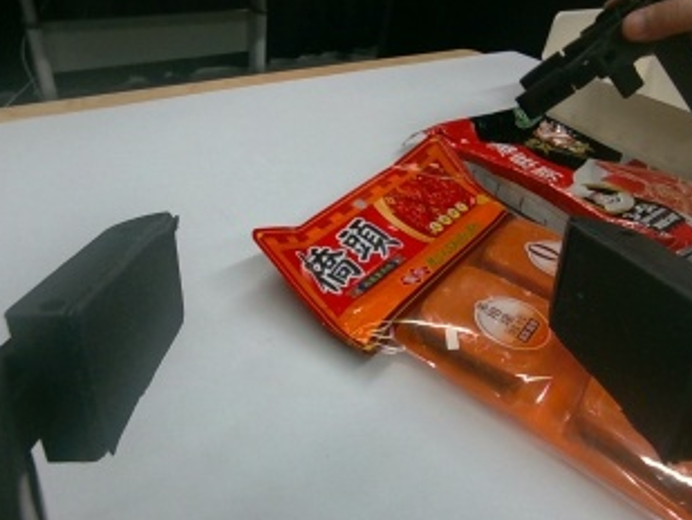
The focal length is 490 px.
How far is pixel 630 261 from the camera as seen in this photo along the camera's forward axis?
0.278 ft

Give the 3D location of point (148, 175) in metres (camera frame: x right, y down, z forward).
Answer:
(-0.134, -0.057, 0.329)

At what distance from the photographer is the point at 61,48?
1.49m

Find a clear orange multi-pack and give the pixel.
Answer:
(522, 328)

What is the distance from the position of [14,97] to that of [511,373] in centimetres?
211.2

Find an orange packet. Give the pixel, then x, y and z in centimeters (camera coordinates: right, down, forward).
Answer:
(390, 236), at (2.7, -1.4, 29.1)

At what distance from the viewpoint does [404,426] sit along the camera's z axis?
20.2 centimetres

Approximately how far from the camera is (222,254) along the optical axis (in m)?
0.27

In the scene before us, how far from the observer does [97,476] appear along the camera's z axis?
0.17 m

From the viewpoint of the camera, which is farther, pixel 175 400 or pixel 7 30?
pixel 7 30

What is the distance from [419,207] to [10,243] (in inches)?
9.39

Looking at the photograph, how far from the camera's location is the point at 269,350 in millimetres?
225

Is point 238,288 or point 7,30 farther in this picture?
point 7,30

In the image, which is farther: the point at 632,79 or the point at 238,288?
the point at 632,79

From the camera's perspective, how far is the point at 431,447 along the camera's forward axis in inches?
7.73

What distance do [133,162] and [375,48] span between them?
266.8cm

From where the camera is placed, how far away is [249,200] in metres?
0.32

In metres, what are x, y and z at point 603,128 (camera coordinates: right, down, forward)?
(0.252, -0.128, 0.477)

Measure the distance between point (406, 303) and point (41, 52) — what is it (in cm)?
163.2
